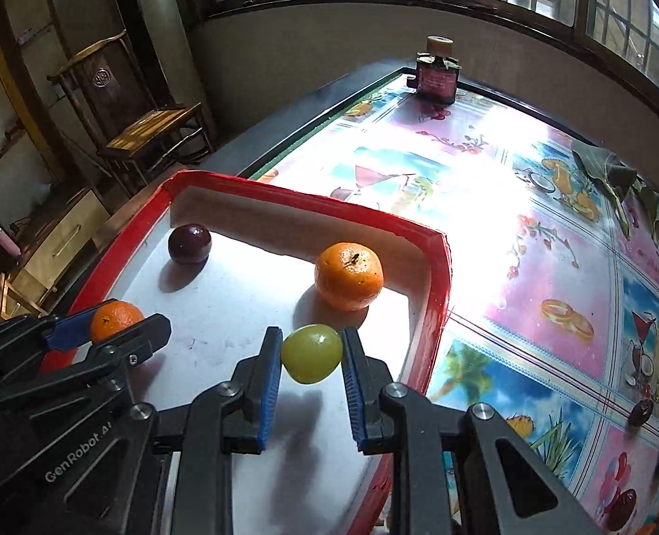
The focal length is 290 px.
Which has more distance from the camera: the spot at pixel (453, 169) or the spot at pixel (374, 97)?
spot at pixel (374, 97)

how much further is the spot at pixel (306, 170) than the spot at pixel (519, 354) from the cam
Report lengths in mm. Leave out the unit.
105

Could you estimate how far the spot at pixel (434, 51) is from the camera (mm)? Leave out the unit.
268

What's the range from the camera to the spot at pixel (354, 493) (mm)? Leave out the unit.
108

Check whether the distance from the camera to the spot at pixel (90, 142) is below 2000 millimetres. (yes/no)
yes

